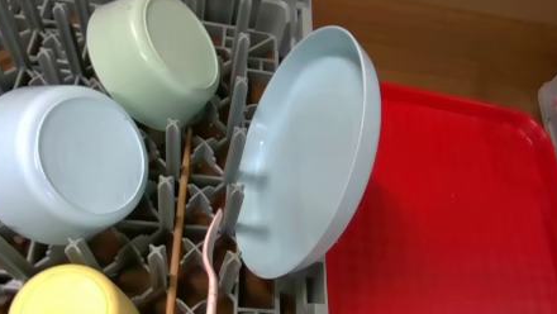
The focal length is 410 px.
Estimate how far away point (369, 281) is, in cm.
38.9
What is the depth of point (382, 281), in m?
0.392
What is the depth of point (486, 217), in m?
0.450
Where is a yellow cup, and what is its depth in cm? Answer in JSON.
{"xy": [71, 308], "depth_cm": 22.1}
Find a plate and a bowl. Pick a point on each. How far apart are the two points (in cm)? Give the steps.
Plate: at (313, 133), depth ≈ 32.0 cm
Bowl: at (57, 152), depth ≈ 25.8 cm
Offset in the image plane ≈ 17.0 cm
Depth offset = 32.0 − 25.8 = 6.2 cm
Total distance = √(offset in the image plane² + depth offset²) = √(17.0² + 6.2²) = 18.1 cm
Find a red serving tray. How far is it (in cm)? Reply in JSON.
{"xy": [457, 262], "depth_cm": 41.7}
